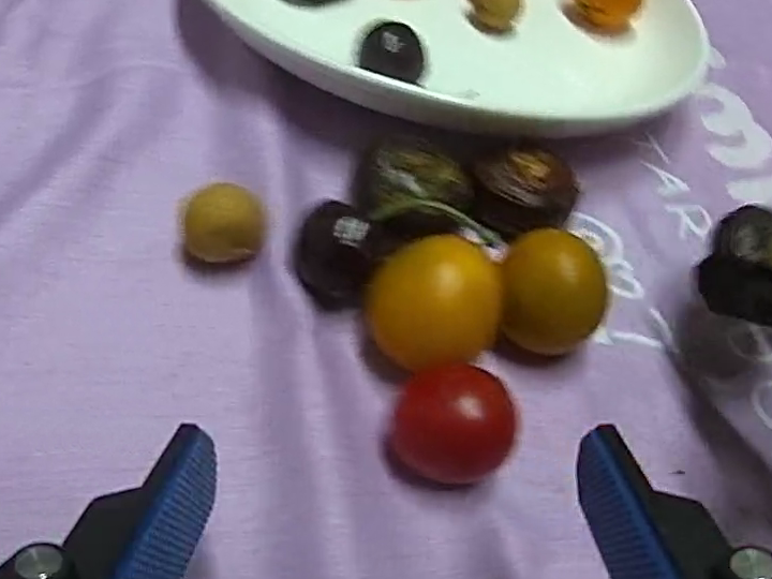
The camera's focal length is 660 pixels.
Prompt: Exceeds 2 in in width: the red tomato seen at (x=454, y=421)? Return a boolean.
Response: False

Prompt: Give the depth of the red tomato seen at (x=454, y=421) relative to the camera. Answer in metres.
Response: 0.152 m.

